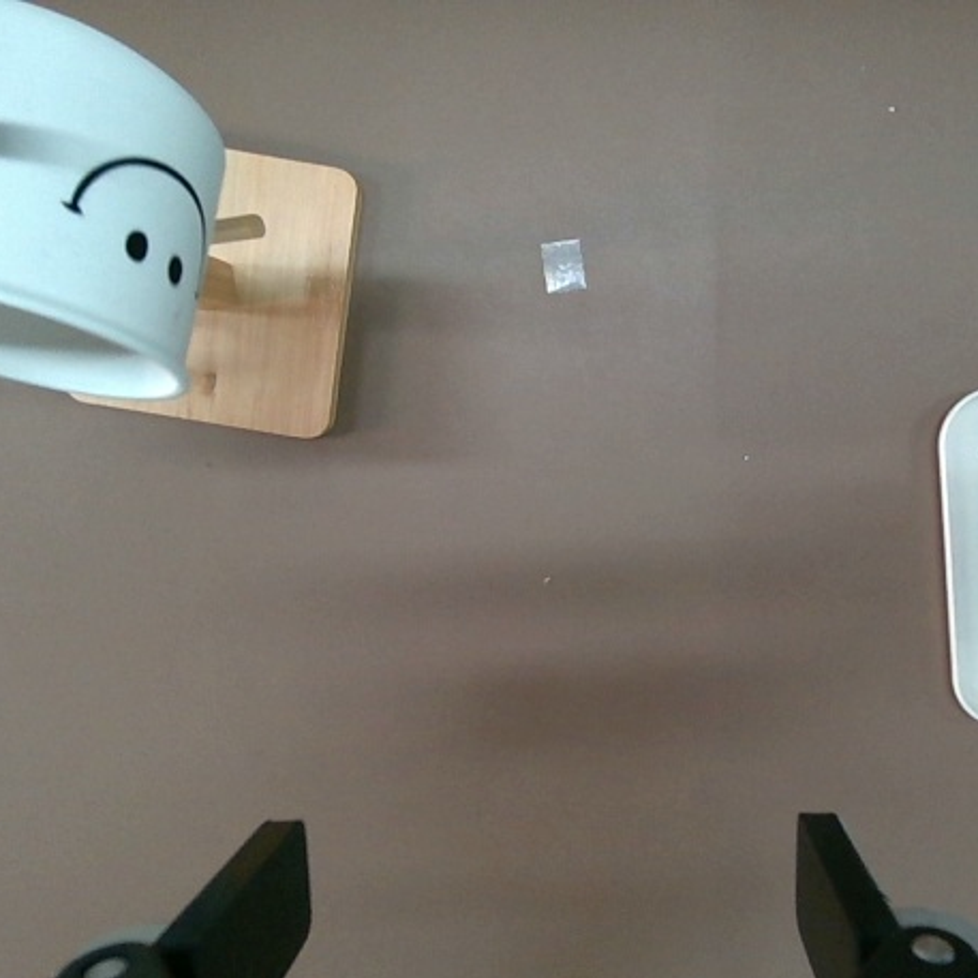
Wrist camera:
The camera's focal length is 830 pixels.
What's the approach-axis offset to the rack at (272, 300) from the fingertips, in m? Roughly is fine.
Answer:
0.34 m.
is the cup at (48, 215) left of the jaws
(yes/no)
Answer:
Yes.
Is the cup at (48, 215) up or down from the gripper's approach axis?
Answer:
Up.
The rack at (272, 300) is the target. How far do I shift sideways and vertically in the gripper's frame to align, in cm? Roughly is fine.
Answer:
Left by 19 cm; up by 16 cm.
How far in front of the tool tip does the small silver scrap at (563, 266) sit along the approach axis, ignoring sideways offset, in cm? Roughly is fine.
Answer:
35 cm.
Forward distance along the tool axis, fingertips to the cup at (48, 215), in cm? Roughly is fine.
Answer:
5 cm.
